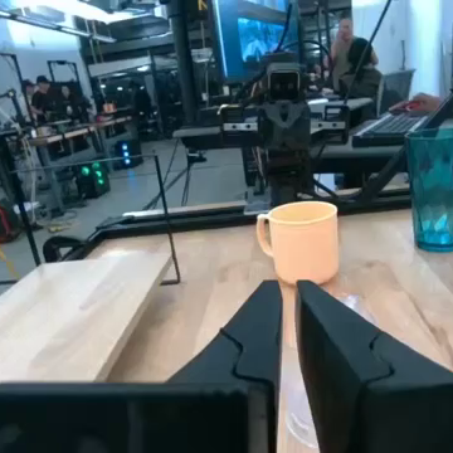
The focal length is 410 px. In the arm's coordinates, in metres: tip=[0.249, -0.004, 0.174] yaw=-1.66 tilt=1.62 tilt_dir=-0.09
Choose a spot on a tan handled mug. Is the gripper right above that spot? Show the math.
Tan handled mug: at (302, 247)
Spot straight below the gripper: below the image
Gap right in the image ≈ 0.034 m
Gap up in the image ≈ 0.353 m
Image right, in the arm's axes = (cos(yaw), sin(yaw)) = (cos(-1.66), sin(-1.66)) = (-0.089, -0.996)
Image up, in the arm's axes = (-sin(yaw), cos(yaw)) = (0.996, -0.089)
Move = gap right · image right + gap up · image up = 0.034 · (-0.089, -0.996) + 0.353 · (0.996, -0.089) = (0.349, -0.065) m
Target = tip + move = (0.249, -0.004) + (0.349, -0.065) = (0.598, -0.069) m
Distance to move = √(0.349² + (-0.065)²) = 0.355 m
Lined up (within 0.02 m)? 0.355 ≥ 0.02, so no
